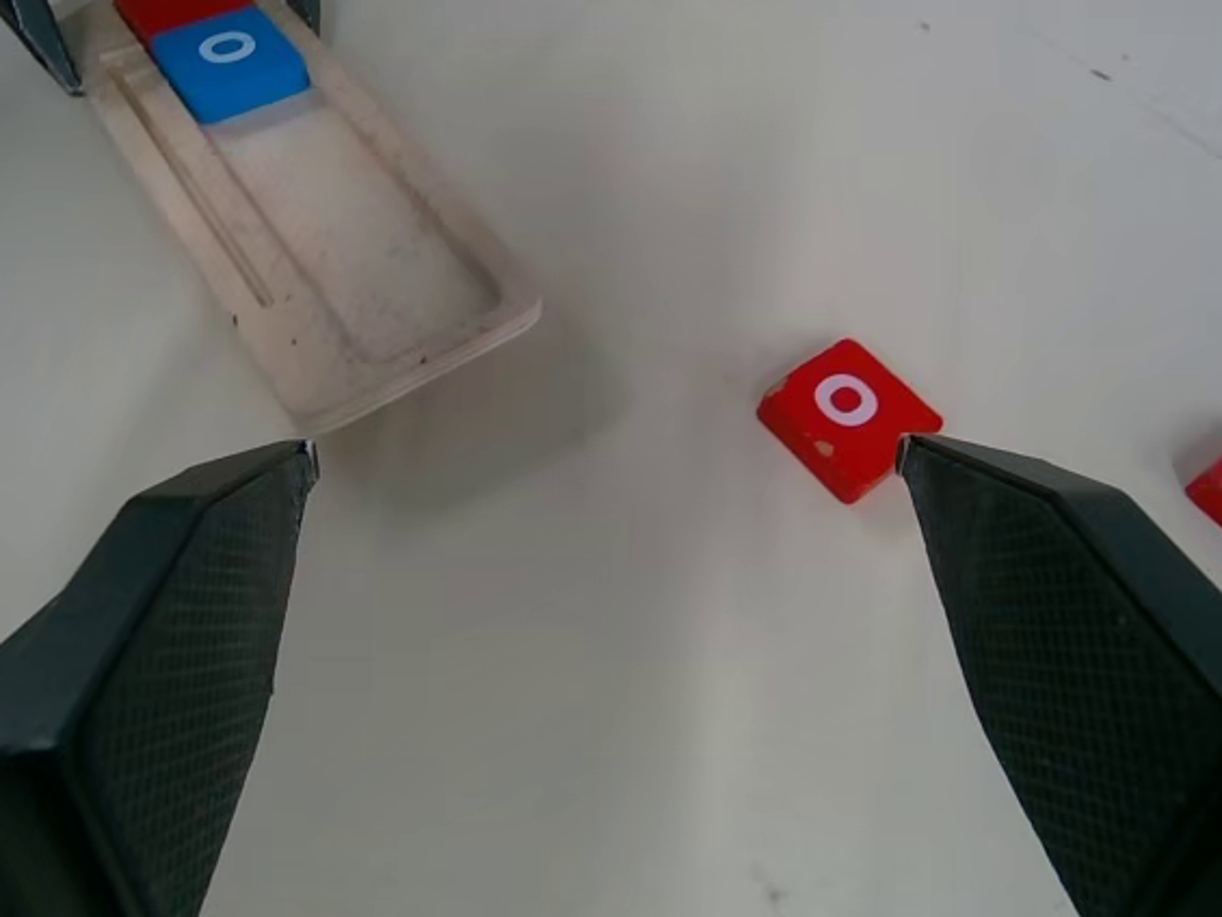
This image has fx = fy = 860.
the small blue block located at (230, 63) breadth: 3.5 cm
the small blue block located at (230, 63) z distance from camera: 24.3 cm
